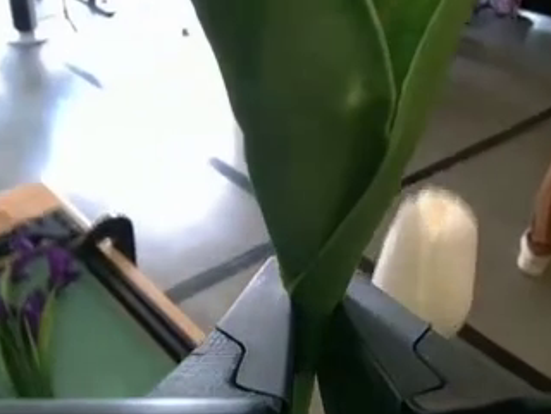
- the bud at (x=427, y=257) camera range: 0.5ft
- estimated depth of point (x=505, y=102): 10.8ft
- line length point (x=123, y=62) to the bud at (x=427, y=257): 11.5ft
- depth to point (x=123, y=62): 11.2ft
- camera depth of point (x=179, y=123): 9.2ft
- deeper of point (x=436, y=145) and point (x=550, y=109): point (x=550, y=109)
